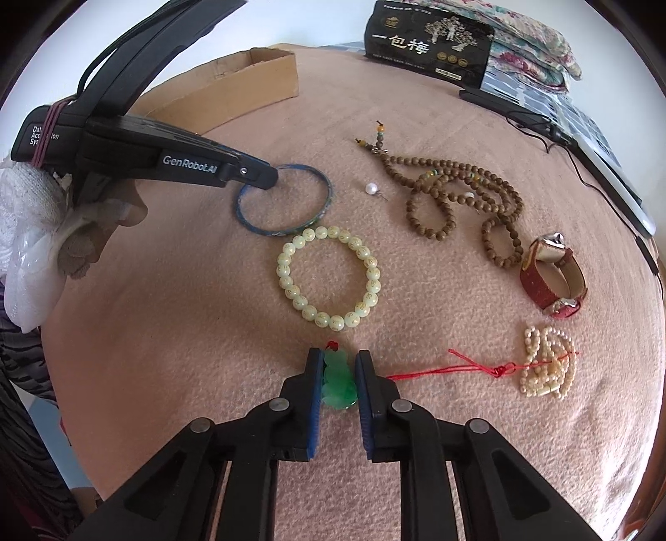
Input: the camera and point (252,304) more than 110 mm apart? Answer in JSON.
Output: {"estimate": true}
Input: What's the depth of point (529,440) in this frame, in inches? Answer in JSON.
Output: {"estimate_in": 3.8}
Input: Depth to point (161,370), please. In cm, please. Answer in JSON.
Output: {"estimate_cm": 12.1}
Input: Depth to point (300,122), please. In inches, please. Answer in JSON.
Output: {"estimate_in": 8.9}
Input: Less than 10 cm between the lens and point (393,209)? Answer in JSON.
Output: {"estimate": false}
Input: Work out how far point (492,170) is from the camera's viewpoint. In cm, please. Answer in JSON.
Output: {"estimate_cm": 19.2}
